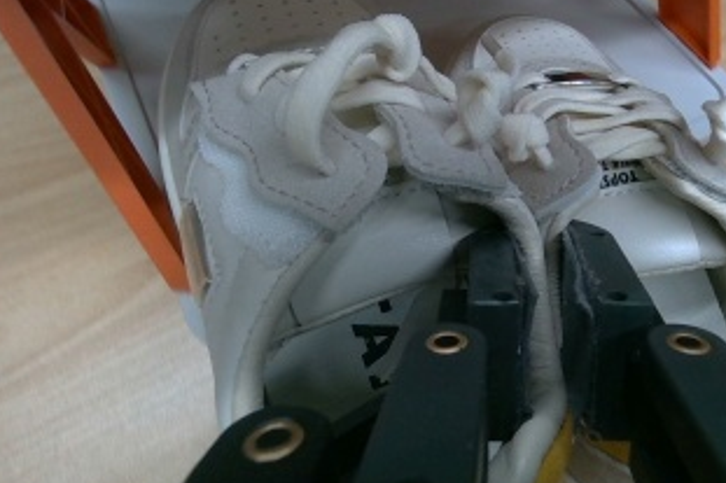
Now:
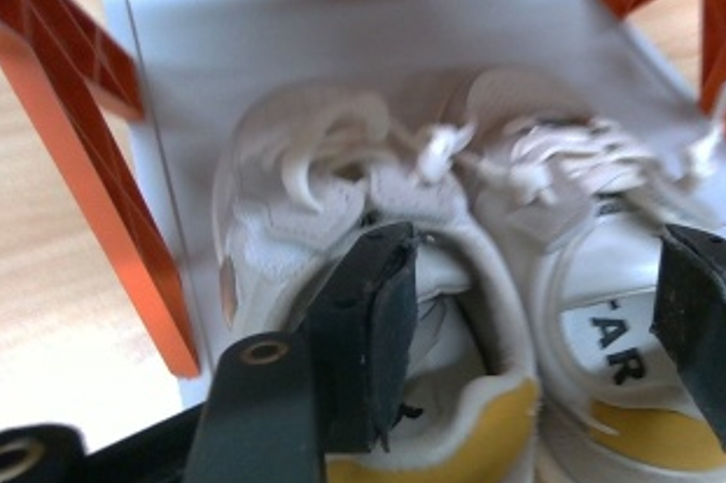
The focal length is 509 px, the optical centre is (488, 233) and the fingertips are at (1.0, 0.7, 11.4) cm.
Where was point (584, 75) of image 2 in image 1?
out of view
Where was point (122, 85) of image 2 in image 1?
[90, 29]
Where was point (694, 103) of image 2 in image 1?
[655, 15]
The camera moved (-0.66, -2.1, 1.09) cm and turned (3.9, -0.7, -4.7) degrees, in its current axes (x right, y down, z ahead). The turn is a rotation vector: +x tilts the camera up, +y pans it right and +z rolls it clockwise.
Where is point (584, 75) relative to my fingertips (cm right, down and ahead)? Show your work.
Same point in image 1: out of view, so can't triangulate
Depth ≈ 24.8 cm
Right of the camera = (x - centre x) * depth / focal length = (584 - 488) * 24.8 / 509 = 4.7 cm
Down from the camera = (y - centre y) * depth / focal length = (75 - 233) * 24.8 / 509 = -7.7 cm
From the fingertips = (right, down, depth) - fingertips = (4.7, -7.7, 24.8) - (1.0, 0.7, 11.4) = (3.7, -8.4, 13.4) cm
Between the fingers? no
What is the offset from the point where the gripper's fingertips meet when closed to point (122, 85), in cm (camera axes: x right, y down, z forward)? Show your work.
Same point in image 1: (90, 29)
Lens distortion: small
With the camera's turn undone = (90, 29) rotated by (-3.9, 0.7, 4.7) degrees = (126, 40)
Disparity in y = 40 - 85 = -45 px
Pixels from centre = 40 - 233 = -193 px
Depth = (focal length * move down - pixels from centre * move ahead) / disparity = (509 * (-2.1) - (-193) * 1.09) / (-45) = (-1068.9 - (-210.37)) / (-45) = -858.53 / (-45) = 19.1 cm
Right of the camera ≈ -13.9 cm
Down from the camera ≈ -5.7 cm
From the fingertips = (right, down, depth) - fingertips = (-13.9, -5.7, 19.1) - (1.0, 0.7, 11.4) = (-14.9, -6.4, 7.7) cm
Between the fingers? no
